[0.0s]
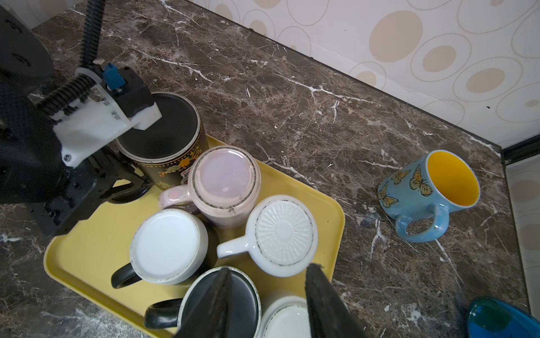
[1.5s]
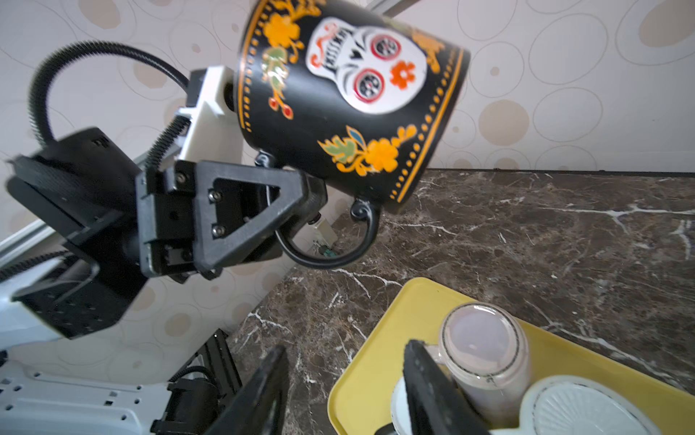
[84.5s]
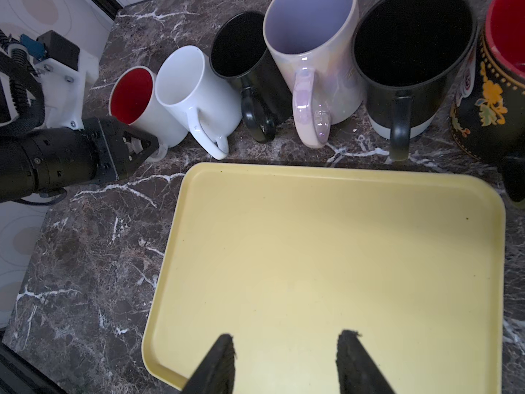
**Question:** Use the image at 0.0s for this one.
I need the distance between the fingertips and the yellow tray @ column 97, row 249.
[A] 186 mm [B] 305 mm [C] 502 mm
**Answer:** B

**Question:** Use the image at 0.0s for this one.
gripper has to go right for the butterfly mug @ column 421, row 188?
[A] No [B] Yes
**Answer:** B

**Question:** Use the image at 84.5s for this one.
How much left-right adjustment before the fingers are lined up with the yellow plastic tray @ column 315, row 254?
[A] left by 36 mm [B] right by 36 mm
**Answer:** B

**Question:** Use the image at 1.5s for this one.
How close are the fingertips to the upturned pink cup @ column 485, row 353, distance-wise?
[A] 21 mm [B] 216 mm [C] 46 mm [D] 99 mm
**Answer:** B

